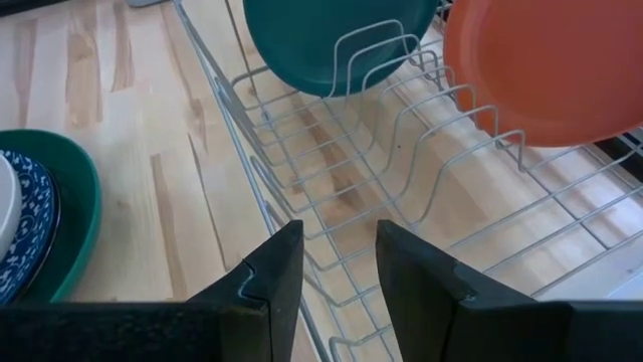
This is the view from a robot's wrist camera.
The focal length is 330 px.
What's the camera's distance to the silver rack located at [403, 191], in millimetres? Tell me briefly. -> In camera coordinates, the silver rack located at [403, 191] has a depth of 292 millimetres.
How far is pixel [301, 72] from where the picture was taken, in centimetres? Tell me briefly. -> Relative to the camera, pixel [301, 72] sits at a depth of 31.9 centimetres.
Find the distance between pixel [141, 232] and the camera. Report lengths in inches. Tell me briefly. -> The distance from the camera to pixel [141, 232] is 11.5 inches.
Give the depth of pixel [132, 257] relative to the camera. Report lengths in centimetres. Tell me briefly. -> The range from the camera to pixel [132, 257] is 27.8 centimetres.
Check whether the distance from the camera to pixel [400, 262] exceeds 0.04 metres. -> yes
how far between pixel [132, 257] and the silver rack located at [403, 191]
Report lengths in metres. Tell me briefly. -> The distance from pixel [132, 257] to the silver rack located at [403, 191] is 0.242 metres.
